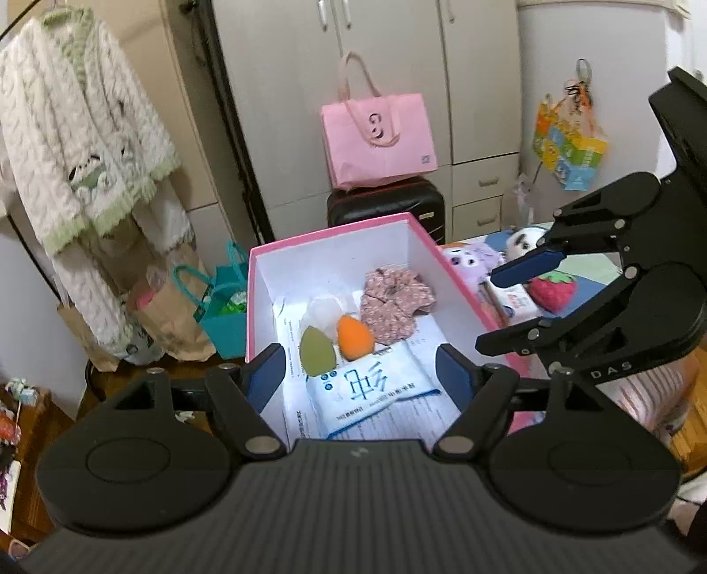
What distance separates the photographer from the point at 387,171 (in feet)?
3.036

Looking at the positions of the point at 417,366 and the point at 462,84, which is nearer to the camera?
the point at 417,366

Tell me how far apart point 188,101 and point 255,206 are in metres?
0.457

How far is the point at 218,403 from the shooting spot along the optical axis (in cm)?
7.9

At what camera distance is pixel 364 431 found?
29.6cm

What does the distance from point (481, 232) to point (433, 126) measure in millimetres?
547

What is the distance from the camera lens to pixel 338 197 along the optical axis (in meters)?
1.005

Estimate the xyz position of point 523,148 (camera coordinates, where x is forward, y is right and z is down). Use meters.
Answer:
(1.164, 0.682, -0.514)

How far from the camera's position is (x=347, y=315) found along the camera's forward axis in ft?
1.260

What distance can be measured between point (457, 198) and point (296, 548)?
1310 mm

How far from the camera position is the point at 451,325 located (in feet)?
1.126

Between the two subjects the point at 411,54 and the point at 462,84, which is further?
the point at 462,84

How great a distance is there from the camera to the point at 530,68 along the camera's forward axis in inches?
36.45

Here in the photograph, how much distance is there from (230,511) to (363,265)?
396mm

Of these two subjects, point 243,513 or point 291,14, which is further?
point 291,14

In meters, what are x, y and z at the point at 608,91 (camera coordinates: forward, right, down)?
(0.624, 0.719, -0.521)

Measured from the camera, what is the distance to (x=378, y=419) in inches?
12.02

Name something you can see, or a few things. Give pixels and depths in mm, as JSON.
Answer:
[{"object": "pink box", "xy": [335, 232], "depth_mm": 396}, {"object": "green sponge", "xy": [318, 351], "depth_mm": 342}, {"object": "wipes pack", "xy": [367, 387], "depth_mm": 315}, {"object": "orange sponge", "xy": [354, 338], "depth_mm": 351}, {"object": "black suitcase", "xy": [384, 206], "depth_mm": 933}, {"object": "strawberry", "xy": [552, 292], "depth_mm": 365}]
